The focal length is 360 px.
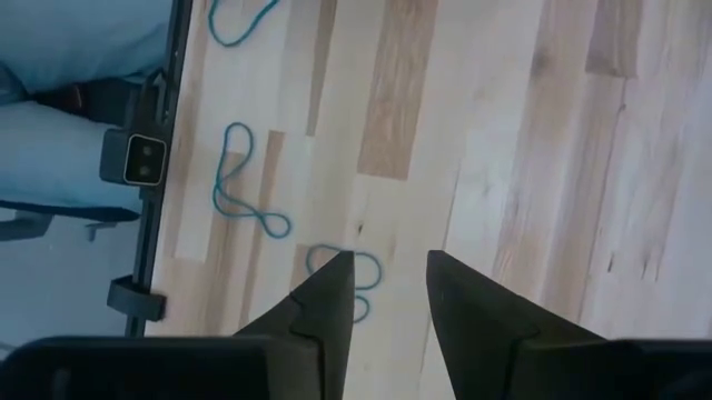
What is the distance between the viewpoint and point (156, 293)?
0.358 m

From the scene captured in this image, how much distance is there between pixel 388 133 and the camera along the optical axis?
324 millimetres

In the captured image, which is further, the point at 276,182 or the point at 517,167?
the point at 276,182

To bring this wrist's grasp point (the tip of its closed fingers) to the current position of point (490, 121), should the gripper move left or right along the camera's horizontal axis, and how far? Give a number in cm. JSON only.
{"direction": "right", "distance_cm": 10.4}

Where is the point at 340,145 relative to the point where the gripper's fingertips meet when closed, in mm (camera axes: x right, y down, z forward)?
(-27, -71, 221)

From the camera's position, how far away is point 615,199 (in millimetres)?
301

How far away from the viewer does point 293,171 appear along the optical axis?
33.6cm

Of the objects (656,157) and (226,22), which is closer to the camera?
(656,157)

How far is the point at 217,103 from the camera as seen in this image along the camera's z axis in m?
0.344

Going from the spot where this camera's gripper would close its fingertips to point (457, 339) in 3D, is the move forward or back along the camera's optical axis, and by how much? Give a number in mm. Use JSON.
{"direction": "back", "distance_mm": 26}

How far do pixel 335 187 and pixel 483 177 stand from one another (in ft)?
0.431

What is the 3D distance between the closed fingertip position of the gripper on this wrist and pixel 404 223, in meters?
0.218

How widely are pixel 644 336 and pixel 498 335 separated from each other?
333 millimetres

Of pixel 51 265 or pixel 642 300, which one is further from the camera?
pixel 51 265

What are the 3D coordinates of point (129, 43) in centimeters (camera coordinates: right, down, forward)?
(-40.2, -28.0, 62.8)

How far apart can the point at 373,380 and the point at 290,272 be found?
0.125m

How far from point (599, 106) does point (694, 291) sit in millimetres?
172

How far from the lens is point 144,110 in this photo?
32.2 centimetres

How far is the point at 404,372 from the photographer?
32.9 cm

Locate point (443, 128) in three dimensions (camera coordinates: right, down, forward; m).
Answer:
(0.075, -0.066, 0.318)

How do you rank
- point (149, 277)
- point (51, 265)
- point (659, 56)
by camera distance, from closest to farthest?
point (659, 56) → point (149, 277) → point (51, 265)

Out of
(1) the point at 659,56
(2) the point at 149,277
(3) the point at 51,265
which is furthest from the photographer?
(3) the point at 51,265

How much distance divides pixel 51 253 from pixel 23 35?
0.765 m

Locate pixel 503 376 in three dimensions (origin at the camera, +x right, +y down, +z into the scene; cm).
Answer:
(2.5, 3.0, 6.3)

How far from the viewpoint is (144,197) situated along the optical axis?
1.158 feet

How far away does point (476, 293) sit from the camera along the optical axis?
0.251ft

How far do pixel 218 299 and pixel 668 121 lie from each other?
42.6cm
